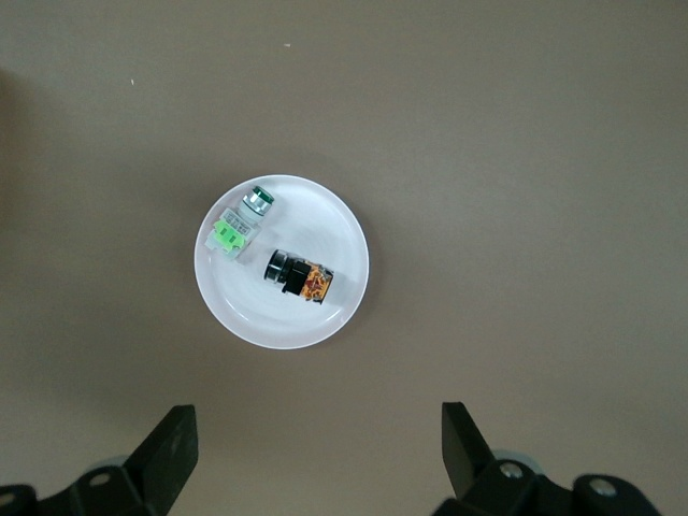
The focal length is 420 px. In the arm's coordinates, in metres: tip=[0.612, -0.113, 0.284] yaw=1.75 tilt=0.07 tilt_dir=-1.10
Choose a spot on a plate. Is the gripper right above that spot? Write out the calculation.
Plate: pixel (309, 223)
Spot straight below the gripper: (350, 279)
Gap right in the picture ≈ -0.044 m
Gap up in the picture ≈ 0.061 m
Picture right, in the arm's axes = (cos(yaw), sin(yaw)) = (cos(1.75), sin(1.75)) = (-0.178, 0.984)
Picture up, in the arm's axes = (-sin(yaw), cos(yaw)) = (-0.984, -0.178)
Move = gap right × picture right + gap up × picture up = -0.044 × (-0.178, 0.984) + 0.061 × (-0.984, -0.178) = (-0.052, -0.054) m
Goal = tip + move = (0.612, -0.113) + (-0.052, -0.054) = (0.560, -0.167) m
Length of the move = √((-0.052)² + (-0.054)²) = 0.075 m
Lined up (within 0.02 m)? 0.075 ≥ 0.02, so no
